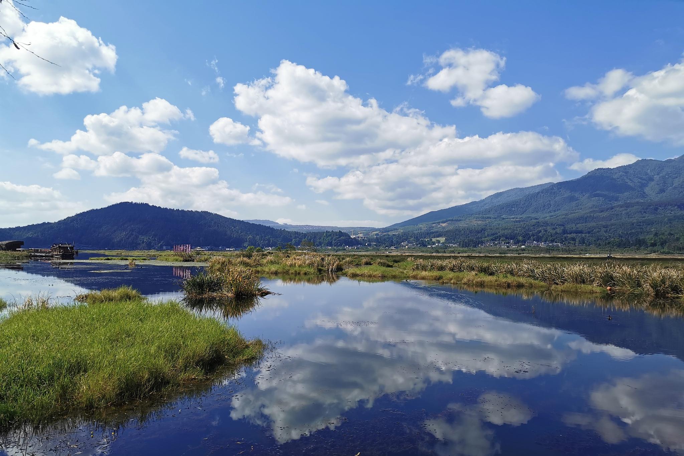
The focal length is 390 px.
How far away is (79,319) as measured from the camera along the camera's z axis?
1528 cm

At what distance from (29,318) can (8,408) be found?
8.35m

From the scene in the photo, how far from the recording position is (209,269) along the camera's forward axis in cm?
4253

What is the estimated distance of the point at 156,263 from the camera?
75.1 m

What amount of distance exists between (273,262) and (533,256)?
4562cm

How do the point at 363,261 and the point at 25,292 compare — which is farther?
the point at 363,261

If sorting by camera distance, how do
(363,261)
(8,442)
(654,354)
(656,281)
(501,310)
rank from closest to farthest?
(8,442) < (654,354) < (501,310) < (656,281) < (363,261)

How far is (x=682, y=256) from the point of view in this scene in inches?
2886

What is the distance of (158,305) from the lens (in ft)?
66.2

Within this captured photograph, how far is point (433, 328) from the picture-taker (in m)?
20.2

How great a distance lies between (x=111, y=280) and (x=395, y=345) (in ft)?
112

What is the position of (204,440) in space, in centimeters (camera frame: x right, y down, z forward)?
(-301, 464, 845)

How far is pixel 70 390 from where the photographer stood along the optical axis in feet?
30.7

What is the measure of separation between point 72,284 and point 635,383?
132 ft

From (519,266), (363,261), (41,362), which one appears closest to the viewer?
(41,362)

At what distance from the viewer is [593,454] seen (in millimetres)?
8398

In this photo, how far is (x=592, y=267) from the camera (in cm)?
3878

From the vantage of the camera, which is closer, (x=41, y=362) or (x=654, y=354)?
(x=41, y=362)

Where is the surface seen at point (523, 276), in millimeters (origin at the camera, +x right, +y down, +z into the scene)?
(20308, 5427, 43156)

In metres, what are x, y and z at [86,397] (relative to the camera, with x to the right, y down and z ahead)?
(-6.06, 4.02, 9.17)

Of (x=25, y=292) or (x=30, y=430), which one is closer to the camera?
(x=30, y=430)

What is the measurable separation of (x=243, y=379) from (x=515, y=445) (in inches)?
308

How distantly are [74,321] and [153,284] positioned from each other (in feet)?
79.3
